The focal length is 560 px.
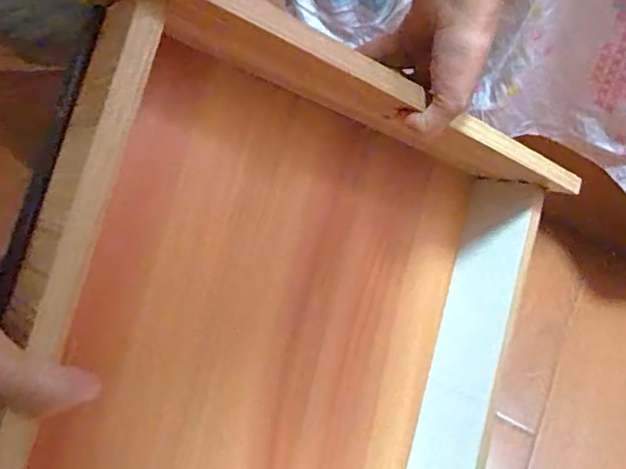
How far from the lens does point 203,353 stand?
0.410m

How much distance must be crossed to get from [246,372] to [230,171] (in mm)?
150

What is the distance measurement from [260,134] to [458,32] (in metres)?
0.158

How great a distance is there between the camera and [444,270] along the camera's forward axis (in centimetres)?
52.8

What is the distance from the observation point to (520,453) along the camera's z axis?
0.634 m

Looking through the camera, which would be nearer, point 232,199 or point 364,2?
point 232,199

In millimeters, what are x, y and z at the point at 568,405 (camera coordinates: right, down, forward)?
(302, 198, 654)

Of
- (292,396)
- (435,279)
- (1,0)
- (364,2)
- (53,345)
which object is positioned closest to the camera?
(53,345)

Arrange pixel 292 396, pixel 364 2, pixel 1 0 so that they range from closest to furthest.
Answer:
pixel 1 0, pixel 292 396, pixel 364 2

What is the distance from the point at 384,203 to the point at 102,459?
0.267 meters

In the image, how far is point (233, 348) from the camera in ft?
1.399

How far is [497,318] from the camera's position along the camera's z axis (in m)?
0.495

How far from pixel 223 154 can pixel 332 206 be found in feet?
0.348

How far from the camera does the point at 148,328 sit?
37.7 centimetres

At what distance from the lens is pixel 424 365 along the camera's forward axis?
0.532 metres

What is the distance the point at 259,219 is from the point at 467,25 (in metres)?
0.204

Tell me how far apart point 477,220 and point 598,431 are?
1.015ft

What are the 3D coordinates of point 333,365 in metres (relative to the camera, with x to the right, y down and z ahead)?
(0.020, 0.106, 0.484)

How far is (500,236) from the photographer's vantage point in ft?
1.635

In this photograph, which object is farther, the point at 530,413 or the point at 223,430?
the point at 530,413

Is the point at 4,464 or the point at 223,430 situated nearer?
the point at 4,464

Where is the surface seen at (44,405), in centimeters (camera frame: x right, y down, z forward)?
(-11.7, 7.3, 27.6)

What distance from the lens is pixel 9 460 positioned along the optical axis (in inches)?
10.90
